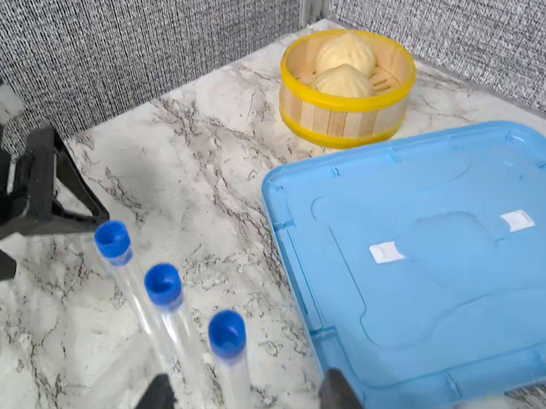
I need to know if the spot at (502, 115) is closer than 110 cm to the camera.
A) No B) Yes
B
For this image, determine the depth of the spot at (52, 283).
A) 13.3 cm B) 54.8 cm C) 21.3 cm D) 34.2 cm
D
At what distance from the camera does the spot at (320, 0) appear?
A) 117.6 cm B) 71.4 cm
B
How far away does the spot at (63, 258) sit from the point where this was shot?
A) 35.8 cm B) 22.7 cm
A
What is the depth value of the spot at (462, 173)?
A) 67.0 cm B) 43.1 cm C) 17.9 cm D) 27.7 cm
B
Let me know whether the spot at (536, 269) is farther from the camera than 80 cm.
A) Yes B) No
B
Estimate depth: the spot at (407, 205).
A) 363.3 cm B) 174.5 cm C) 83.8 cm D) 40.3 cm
D
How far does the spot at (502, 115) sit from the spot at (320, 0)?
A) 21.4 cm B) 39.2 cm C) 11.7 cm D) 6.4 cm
B
